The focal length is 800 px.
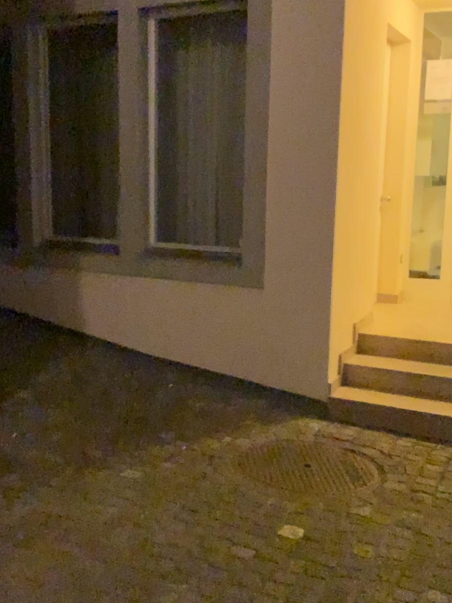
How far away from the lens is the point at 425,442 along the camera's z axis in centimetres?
431

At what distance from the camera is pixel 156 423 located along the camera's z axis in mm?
4361

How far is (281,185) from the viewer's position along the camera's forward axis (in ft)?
15.8

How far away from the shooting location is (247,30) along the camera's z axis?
483cm

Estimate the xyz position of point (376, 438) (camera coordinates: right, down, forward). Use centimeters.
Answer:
(80, 73, 434)

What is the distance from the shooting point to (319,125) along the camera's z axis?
4.62 m

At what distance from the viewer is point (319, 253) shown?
4.75 meters

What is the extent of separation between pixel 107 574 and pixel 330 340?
250 cm

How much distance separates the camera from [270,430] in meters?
4.37

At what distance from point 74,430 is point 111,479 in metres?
0.65

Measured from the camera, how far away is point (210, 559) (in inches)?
114

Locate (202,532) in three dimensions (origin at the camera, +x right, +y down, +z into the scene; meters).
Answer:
(-0.09, 0.90, 3.11)

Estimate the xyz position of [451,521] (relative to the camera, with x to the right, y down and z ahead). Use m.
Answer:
(0.93, 0.91, 3.37)

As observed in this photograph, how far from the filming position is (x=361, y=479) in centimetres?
376
